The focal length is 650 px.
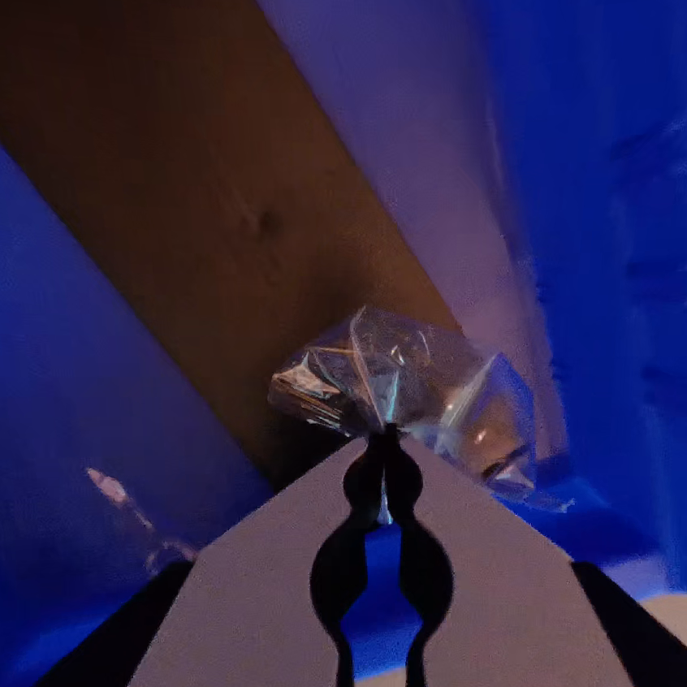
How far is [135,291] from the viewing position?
0.20 m

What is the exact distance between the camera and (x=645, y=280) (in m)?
0.14

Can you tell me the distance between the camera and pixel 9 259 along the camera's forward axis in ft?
0.64

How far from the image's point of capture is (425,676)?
6.9 centimetres

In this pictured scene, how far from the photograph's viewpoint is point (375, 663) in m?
0.15

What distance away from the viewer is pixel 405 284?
19.5 centimetres

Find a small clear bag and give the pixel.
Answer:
(404,388)

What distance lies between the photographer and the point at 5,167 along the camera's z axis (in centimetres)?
19.5

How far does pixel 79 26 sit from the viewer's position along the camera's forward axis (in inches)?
7.55
